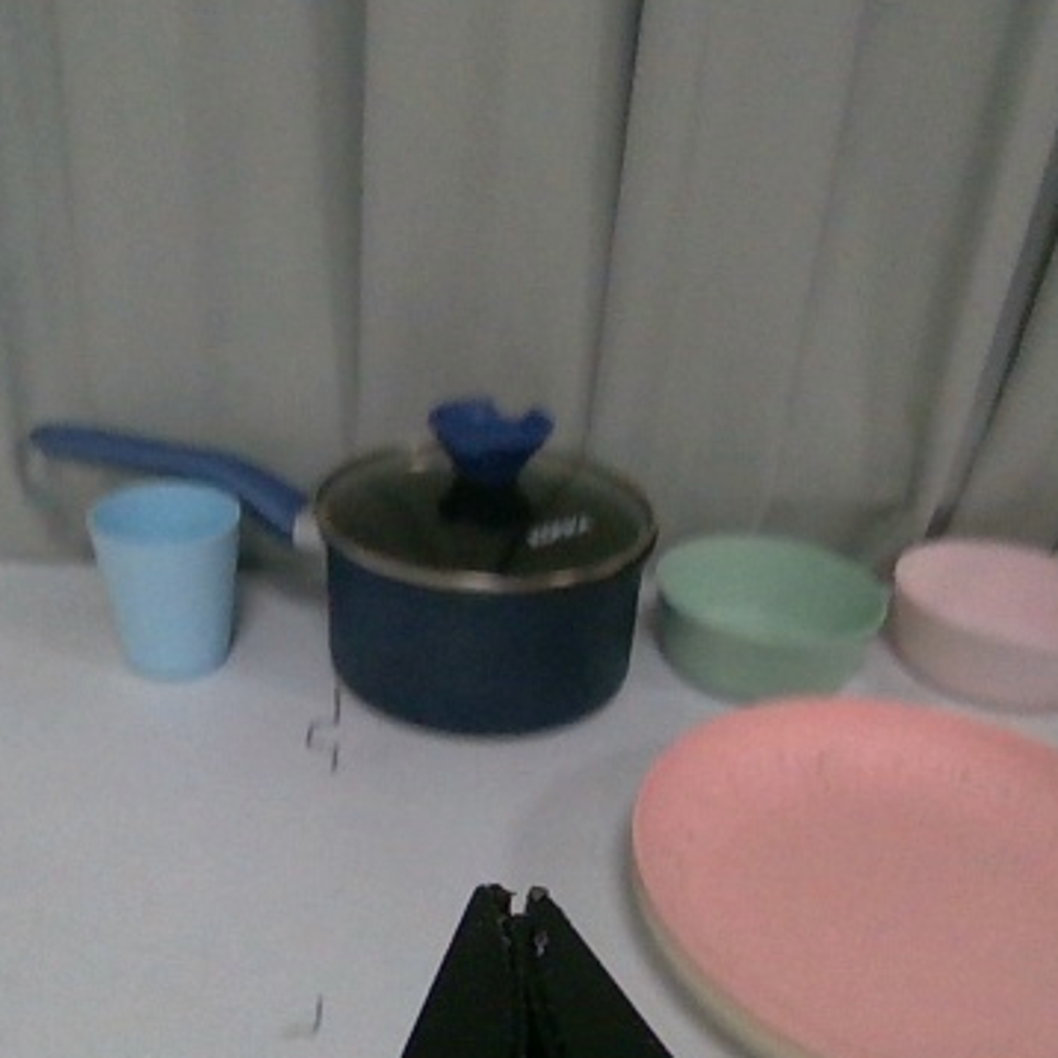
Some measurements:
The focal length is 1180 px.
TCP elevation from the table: 26.7 centimeters
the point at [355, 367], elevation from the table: 13.4 centimeters
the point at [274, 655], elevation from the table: 0.0 centimeters
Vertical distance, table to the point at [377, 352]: 14.5 centimeters
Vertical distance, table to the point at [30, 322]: 15.6 centimeters
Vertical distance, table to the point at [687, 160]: 24.5 centimeters
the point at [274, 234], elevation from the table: 20.5 centimeters
